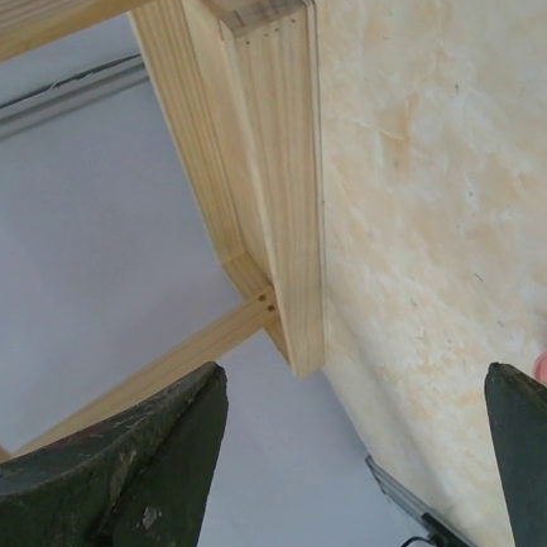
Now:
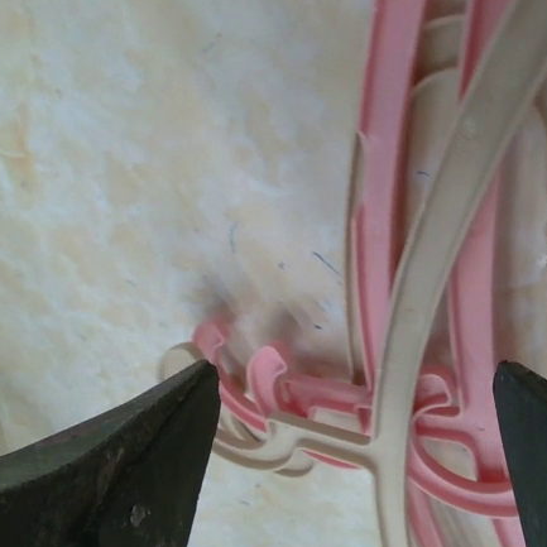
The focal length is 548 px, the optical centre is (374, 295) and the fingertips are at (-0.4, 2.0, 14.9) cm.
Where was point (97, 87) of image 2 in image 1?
[503, 90]
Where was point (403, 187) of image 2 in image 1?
out of view
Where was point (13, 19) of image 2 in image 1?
[428, 12]
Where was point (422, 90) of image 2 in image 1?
out of view
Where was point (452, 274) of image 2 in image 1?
out of view
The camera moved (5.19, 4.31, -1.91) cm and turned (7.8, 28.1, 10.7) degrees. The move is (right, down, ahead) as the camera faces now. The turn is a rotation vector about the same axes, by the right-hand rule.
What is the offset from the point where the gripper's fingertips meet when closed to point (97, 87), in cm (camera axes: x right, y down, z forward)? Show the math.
In image 1: (503, 90)
Lens distortion: small
With the camera's turn undone = (503, 90) rotated by (-7.8, -28.1, -10.7) degrees = (197, 174)
Parallax in x = 197 - 97 = 100 px
Pixels from centre = 197 - 374 = -177 px
Depth = (focal length * move right - pixels from centre * move ahead) / parallax = (548 * 5.19 - (-177) * (-1.91)) / 100 = (2844.12 - 338.07) / 100 = 2506.05 / 100 = 25.1 cm
Right of the camera: about -12.9 cm
Down from the camera: about -9.6 cm
From the fingertips = (right, down, depth) - fingertips = (-12.9, -9.6, 25.1) - (-0.4, 2.0, 14.9) = (-12.5, -11.6, 10.2) cm
If I closed now, would that point be between the fingertips? no
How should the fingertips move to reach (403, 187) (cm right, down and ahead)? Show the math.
In image 1: out of view, so can't triangulate
Depth: about 19.1 cm
Right of the camera = (x - centre x) * depth / focal length = (403 - 374) * 19.1 / 548 = 1.0 cm
Down from the camera = (y - centre y) * depth / focal length = (187 - 295) * 19.1 / 548 = -3.8 cm
From the fingertips = (right, down, depth) - fingertips = (1.0, -3.8, 19.1) - (-0.4, 2.0, 14.9) = (1.4, -5.8, 4.2) cm
If I closed now, would that point be between the fingertips? no
